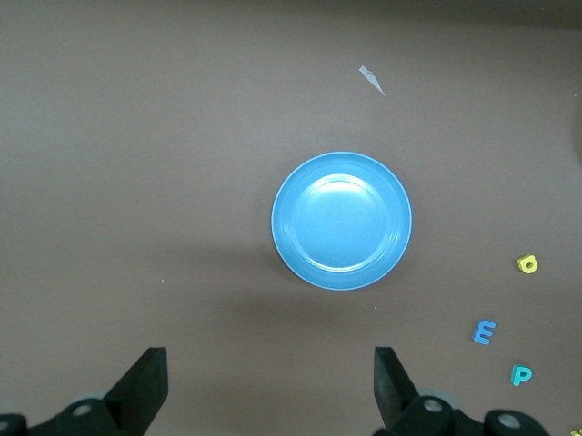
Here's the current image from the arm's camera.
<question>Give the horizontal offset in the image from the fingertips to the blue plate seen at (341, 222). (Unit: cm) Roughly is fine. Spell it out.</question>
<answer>Right by eight centimetres</answer>
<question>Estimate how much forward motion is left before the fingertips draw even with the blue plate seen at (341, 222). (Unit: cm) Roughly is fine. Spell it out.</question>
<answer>Thirty-six centimetres</answer>
